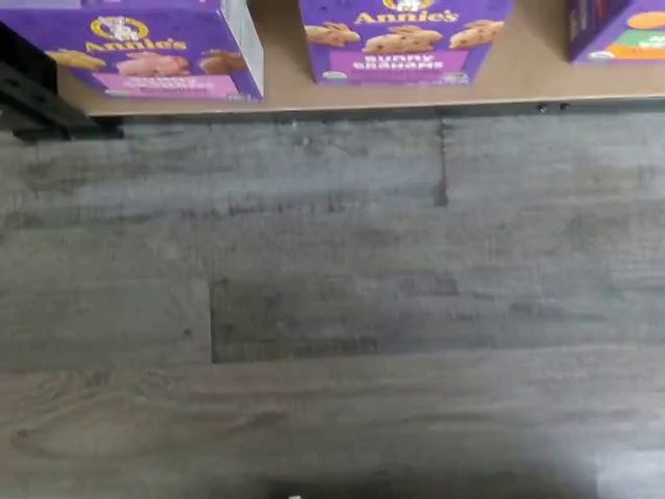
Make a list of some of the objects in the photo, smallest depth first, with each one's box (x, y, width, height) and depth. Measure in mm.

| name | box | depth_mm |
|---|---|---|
| purple cracker box | [0, 0, 263, 100] | 427 |
| purple cracker box | [300, 0, 213, 85] | 459 |
| purple cracker box | [568, 0, 97, 63] | 484 |

